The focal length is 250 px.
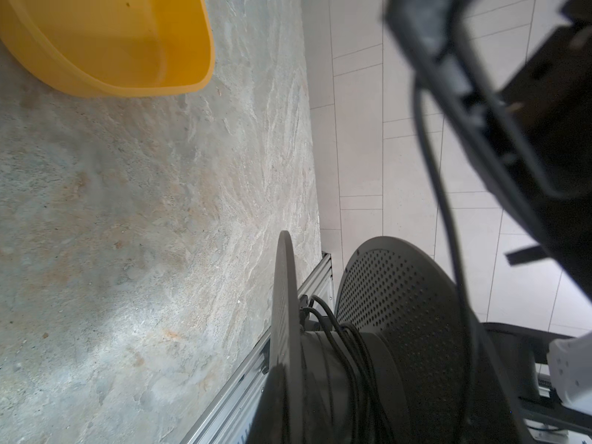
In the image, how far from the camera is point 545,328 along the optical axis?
644 millimetres

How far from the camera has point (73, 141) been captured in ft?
0.687

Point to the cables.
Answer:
[355, 357]

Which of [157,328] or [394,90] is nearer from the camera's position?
[157,328]

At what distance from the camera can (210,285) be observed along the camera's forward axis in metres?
0.352

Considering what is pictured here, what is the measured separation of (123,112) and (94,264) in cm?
14.2

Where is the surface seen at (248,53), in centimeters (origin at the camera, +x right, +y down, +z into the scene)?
(-8.1, -26.0, 42.4)

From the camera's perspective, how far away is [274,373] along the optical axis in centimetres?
8.5

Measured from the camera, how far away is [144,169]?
0.869ft

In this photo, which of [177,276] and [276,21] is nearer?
[177,276]

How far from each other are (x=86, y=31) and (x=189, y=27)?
0.301ft

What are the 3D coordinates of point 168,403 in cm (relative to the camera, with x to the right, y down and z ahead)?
(-15.9, 21.1, 28.9)

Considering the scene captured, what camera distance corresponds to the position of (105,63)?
0.754 feet

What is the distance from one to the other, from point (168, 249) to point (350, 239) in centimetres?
60.1

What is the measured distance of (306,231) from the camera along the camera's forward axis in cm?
65.8

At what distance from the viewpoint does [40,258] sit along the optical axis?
0.188 metres

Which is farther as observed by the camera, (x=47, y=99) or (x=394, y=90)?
(x=394, y=90)

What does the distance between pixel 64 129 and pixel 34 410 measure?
216mm
